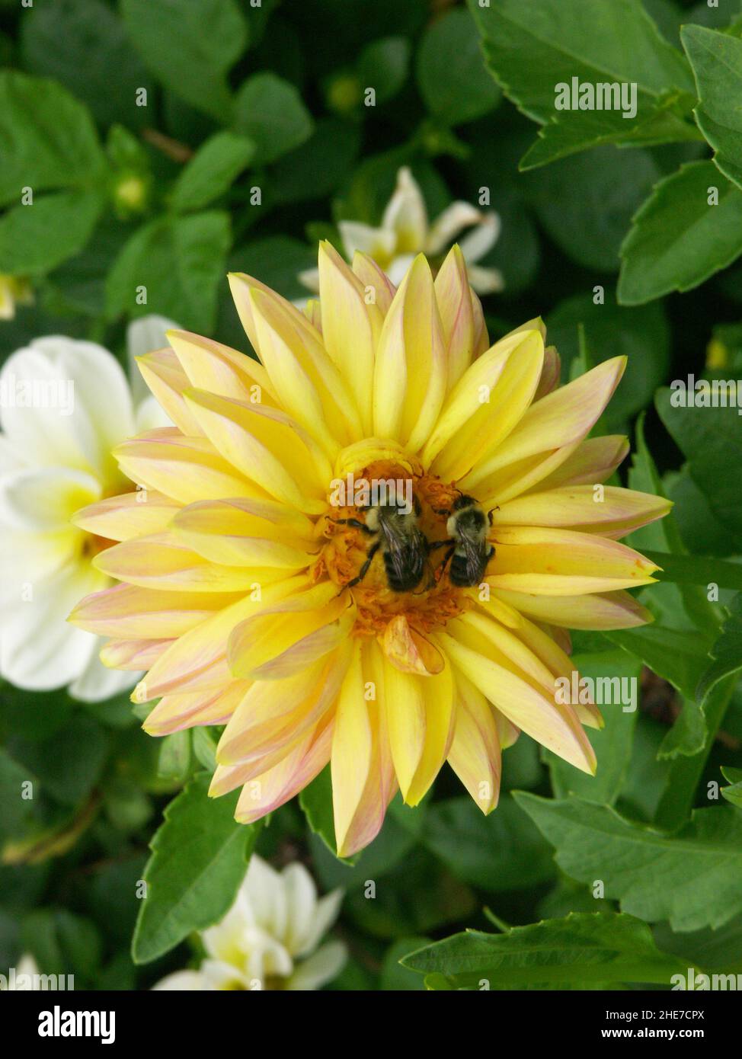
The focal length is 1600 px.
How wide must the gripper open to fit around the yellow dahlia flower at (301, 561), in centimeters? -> 9.8 cm.
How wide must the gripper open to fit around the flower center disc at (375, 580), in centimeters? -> 2.9 cm.
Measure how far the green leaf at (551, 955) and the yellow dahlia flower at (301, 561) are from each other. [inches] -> 3.6 in.
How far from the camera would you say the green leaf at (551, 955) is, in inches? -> 11.8 in.
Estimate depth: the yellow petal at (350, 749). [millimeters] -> 269 mm.
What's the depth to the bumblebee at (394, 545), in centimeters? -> 27.1 cm.
